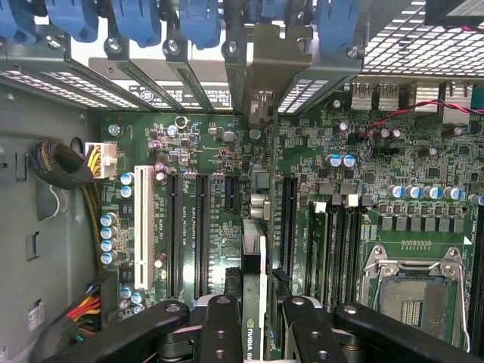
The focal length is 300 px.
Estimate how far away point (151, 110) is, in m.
0.205
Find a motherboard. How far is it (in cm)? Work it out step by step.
Pixel: (368, 219)
Edges: (102, 206), (476, 232)
Span in pixels = sqrt((476 - 102)**2 + (232 - 206)**2) = 375 px
Actual span ~ 27.3 cm
Depth = focal length * actual span / span in pixels = 300 * 27.3 / 375 = 21.8 cm
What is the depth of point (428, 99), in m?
0.182
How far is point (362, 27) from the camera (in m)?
0.098
